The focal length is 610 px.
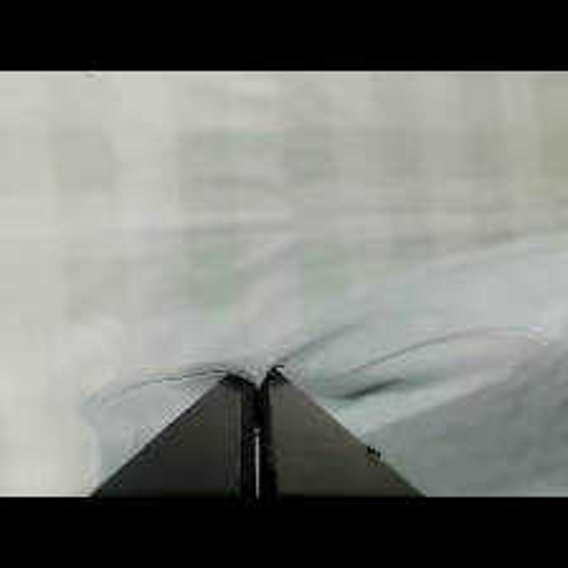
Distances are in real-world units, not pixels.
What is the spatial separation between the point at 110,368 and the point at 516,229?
33.3 cm

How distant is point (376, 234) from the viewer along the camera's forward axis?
445mm

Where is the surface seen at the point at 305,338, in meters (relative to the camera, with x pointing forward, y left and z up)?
(0.420, -0.028, -0.031)

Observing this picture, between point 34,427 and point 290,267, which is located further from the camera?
point 290,267

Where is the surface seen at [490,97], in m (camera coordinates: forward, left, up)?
(0.486, -0.180, 0.157)

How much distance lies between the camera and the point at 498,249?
482mm

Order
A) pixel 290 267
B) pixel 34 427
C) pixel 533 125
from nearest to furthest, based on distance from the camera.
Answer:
pixel 34 427
pixel 290 267
pixel 533 125

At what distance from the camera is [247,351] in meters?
0.405

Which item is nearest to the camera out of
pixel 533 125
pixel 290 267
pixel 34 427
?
pixel 34 427

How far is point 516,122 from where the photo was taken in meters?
0.494

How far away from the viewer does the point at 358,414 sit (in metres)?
0.427

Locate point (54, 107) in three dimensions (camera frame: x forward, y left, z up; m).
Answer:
(0.373, 0.129, 0.114)

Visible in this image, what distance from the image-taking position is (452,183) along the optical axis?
1.543 feet

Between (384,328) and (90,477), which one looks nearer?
(90,477)

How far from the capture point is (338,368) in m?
0.429

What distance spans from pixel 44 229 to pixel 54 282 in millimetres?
33

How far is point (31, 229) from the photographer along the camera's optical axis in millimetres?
364

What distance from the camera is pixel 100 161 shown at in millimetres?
380

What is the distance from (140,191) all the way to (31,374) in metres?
0.130

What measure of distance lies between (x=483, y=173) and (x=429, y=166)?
0.049m

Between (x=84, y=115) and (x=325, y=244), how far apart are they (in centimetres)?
18.0

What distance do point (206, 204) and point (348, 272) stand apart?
112 millimetres

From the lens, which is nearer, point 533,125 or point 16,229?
point 16,229
